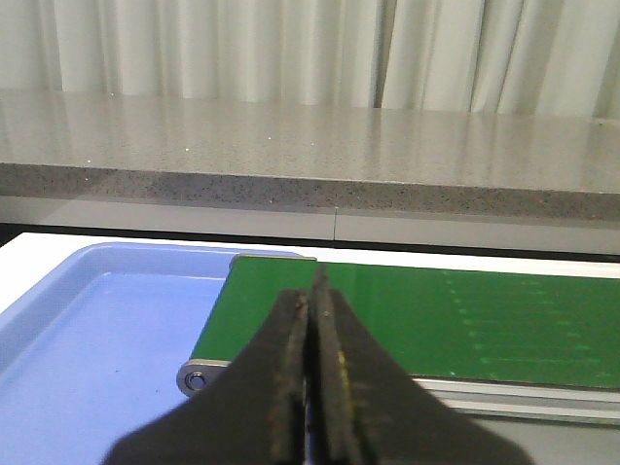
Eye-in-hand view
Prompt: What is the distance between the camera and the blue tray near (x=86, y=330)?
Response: 44.5 cm.

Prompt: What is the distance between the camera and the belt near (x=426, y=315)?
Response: 37.3 cm.

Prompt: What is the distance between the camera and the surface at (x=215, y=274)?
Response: 54.3 cm.

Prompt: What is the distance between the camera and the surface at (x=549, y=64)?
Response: 114.2 cm.

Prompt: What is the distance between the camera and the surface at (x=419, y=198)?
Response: 60.3 cm.

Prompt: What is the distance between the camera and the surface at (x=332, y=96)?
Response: 117.3 cm.

